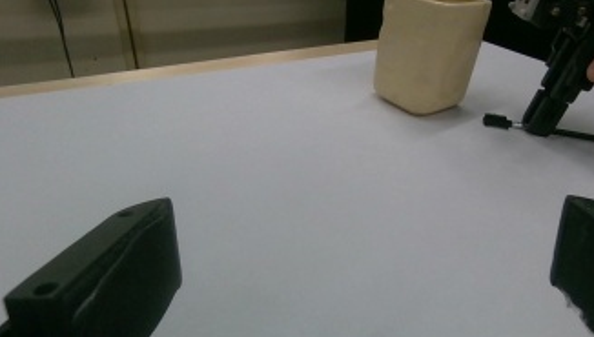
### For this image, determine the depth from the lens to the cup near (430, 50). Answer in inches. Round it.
Roughly 14 in.

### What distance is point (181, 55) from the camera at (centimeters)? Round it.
Roughly 157 cm.

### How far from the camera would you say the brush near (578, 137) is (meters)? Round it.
Roughly 0.38 m.

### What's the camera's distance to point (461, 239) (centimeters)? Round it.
Roughly 25 cm.

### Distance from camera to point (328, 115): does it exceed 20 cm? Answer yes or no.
Yes.

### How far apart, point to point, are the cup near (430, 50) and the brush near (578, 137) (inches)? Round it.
Roughly 7 in.

